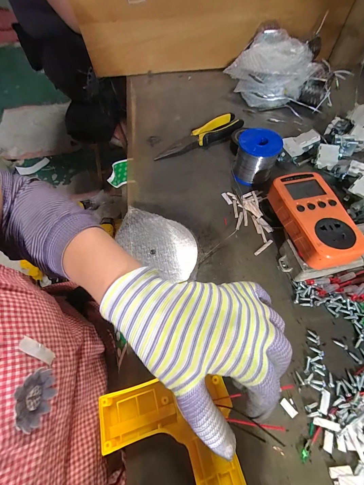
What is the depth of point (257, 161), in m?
0.33
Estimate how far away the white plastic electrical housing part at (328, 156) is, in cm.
37.3
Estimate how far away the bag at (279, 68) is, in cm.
49.8
